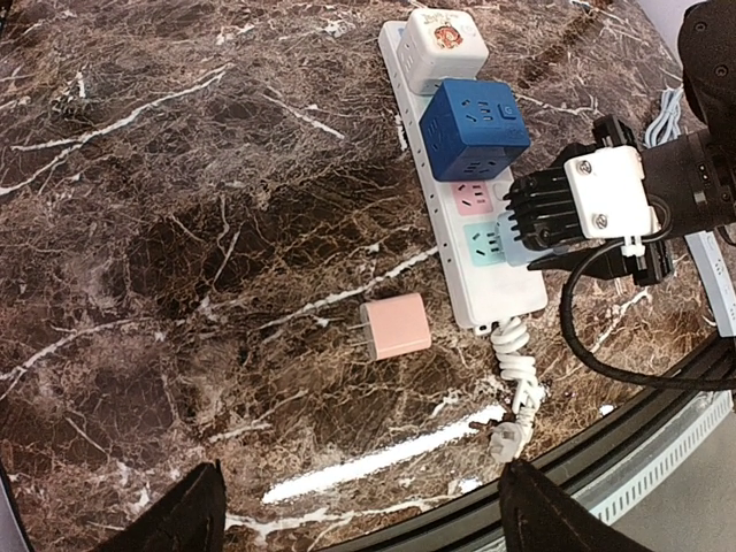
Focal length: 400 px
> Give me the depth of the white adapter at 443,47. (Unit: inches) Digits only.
10.3
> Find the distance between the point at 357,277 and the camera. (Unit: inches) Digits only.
12.0
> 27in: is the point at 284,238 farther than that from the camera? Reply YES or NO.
NO
